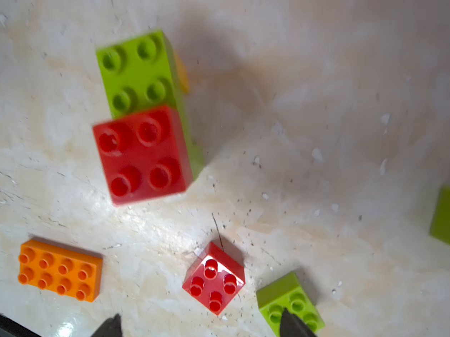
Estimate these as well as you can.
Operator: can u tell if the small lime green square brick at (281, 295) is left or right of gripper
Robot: Right.
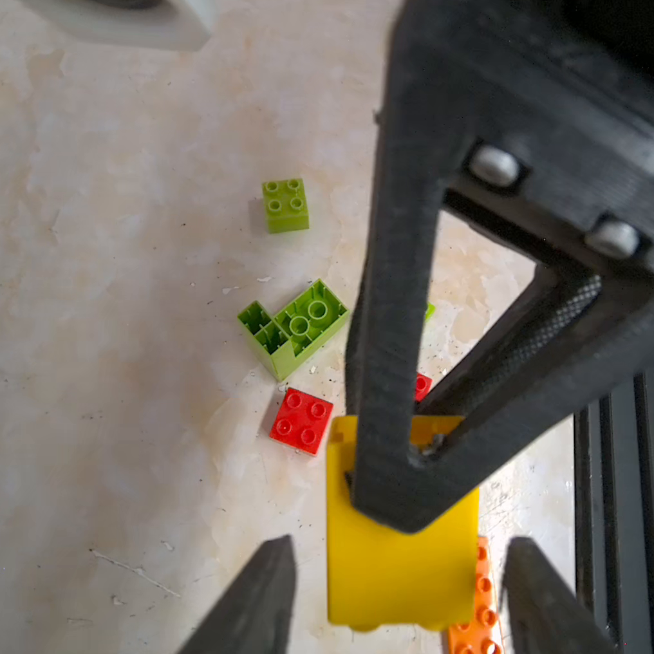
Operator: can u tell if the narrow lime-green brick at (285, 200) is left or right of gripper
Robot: Left.
